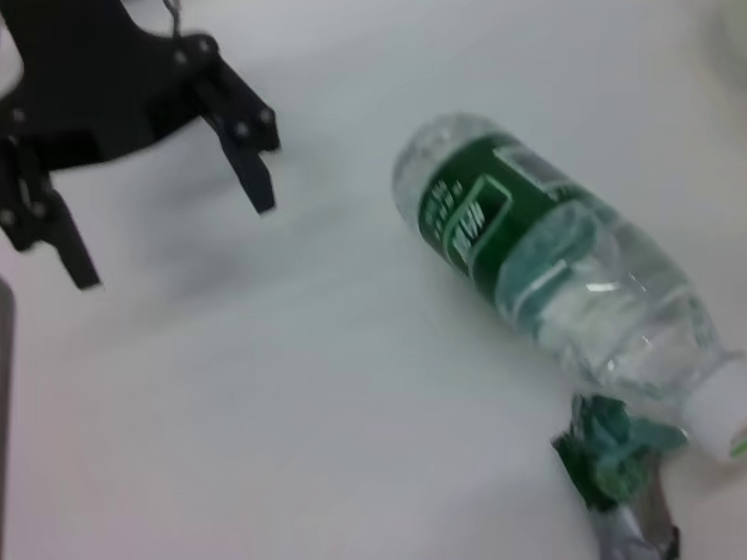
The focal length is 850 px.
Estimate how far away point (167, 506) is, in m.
0.33
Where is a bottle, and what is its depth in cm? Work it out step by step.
Position in the image: (565, 269)
Edge pixels: (536, 341), (640, 232)
Apparent size = √((640 - 536)² + (341 - 232)²) = 151 px
Actual size ≈ 5.4 cm
Depth = focal length · actual size / apparent size = 850 · 5.4 / 151 = 30.4 cm
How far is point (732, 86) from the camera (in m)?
0.42
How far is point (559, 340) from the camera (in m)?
0.30
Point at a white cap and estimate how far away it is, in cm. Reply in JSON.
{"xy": [730, 412], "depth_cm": 26.5}
